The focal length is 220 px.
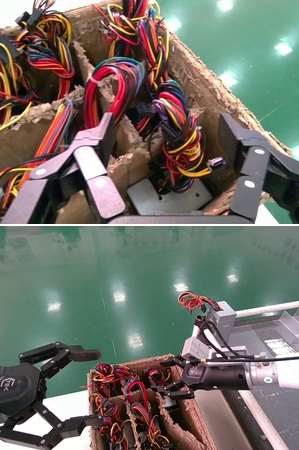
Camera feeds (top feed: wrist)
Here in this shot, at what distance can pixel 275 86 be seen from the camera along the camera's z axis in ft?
4.360

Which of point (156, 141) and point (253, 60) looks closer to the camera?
point (156, 141)

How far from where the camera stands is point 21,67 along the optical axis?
22.5 centimetres

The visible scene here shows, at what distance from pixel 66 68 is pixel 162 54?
10.4 centimetres

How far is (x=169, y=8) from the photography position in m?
1.704

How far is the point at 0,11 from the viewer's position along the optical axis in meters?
0.624

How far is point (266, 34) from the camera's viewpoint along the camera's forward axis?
1.582 metres

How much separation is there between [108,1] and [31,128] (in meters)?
0.168

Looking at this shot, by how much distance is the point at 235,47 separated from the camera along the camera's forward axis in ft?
4.943

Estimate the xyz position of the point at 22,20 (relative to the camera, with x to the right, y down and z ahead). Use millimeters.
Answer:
(-124, -89, 214)

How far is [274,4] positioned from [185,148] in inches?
82.92

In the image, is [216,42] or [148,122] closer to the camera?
[148,122]

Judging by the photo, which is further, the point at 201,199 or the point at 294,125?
the point at 294,125

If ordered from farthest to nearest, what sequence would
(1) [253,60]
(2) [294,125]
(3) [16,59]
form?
(1) [253,60] > (2) [294,125] > (3) [16,59]

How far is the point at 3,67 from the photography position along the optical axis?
0.668ft

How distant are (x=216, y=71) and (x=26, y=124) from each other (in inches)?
52.46

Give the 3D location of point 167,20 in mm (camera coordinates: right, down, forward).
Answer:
(132, -683, 1626)

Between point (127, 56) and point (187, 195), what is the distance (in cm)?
17.2

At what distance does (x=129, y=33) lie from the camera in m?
0.228

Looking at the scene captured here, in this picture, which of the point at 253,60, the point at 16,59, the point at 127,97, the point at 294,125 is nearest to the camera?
the point at 127,97

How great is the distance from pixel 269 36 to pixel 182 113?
67.90 inches

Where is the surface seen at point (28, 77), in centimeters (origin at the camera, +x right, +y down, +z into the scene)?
(-13.2, -3.8, 24.0)

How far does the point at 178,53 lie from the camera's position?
222 mm
